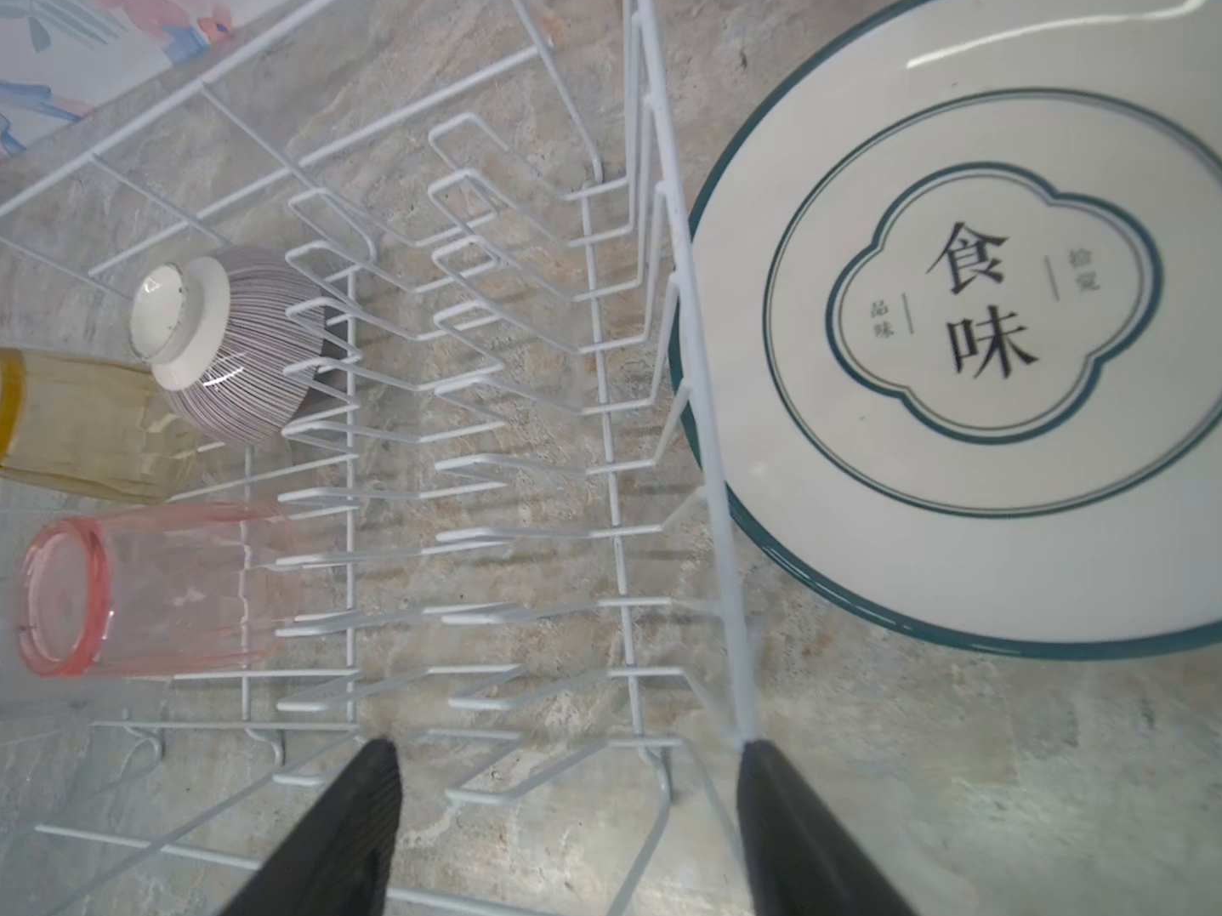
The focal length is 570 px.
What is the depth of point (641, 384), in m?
0.266
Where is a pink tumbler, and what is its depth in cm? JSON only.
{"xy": [155, 592], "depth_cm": 25.7}
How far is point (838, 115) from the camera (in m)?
0.204
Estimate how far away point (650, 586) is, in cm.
25.0
